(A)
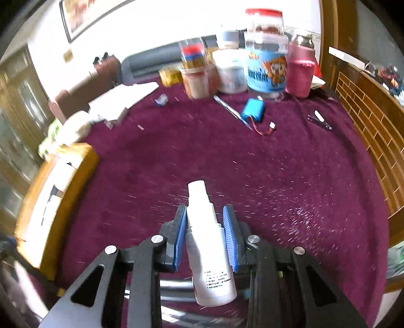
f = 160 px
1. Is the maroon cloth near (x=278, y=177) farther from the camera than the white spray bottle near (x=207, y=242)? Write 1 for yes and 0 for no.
1
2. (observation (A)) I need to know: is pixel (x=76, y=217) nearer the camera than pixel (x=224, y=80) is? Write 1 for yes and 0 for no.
1
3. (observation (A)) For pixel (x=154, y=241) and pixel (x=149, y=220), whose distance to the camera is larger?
Pixel (x=149, y=220).
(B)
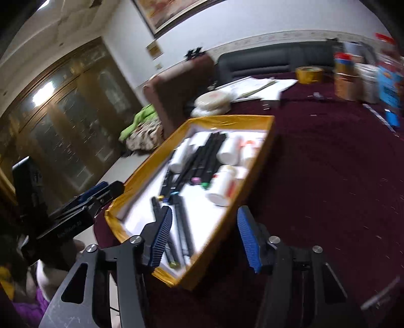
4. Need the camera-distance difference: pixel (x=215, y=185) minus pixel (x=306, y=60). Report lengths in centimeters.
-64.7 centimeters.
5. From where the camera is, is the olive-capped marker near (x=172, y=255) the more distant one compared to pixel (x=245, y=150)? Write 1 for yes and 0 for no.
0
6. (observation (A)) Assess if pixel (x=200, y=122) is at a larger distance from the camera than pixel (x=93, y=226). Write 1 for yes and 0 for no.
1
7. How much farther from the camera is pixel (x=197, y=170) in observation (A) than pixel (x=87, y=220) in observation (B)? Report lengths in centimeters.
12.5 centimeters.
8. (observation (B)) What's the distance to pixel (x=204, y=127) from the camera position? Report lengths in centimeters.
38.1 centimeters.
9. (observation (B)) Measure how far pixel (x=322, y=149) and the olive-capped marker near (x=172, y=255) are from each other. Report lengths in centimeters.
28.9 centimeters.
